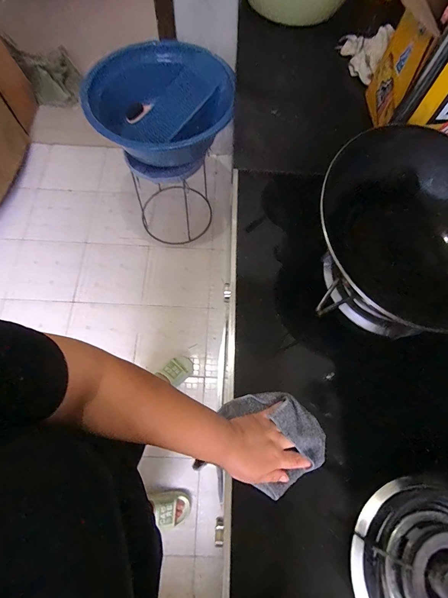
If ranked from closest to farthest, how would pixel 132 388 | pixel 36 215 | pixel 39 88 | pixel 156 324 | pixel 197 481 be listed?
pixel 132 388, pixel 197 481, pixel 156 324, pixel 36 215, pixel 39 88

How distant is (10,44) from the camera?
1668mm

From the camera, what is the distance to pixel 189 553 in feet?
3.487

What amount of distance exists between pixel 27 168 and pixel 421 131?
1.789 meters

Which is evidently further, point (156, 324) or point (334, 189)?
point (156, 324)

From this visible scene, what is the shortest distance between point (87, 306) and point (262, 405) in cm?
114.9

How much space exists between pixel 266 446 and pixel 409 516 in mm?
227

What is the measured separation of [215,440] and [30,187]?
1.754 meters

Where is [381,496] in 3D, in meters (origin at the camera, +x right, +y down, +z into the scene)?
(0.226, 0.284, 0.436)

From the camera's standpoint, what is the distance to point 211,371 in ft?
4.360

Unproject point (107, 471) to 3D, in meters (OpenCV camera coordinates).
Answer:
(-0.162, 0.241, 0.423)

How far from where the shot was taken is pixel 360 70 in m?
0.733

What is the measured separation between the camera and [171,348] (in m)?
1.354

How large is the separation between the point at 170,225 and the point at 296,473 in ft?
4.288

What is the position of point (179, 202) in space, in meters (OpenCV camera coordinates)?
(-0.223, -0.489, 1.533)

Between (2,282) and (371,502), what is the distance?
1.622 metres

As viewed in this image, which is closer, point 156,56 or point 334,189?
point 334,189

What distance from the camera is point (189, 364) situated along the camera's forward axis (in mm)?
1258

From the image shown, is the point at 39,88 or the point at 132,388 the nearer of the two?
the point at 132,388

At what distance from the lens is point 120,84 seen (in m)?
1.027

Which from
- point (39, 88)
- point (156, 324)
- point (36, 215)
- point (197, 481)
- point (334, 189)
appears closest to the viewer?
point (334, 189)

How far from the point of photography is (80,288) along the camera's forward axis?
1408mm

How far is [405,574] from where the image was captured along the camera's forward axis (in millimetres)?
386
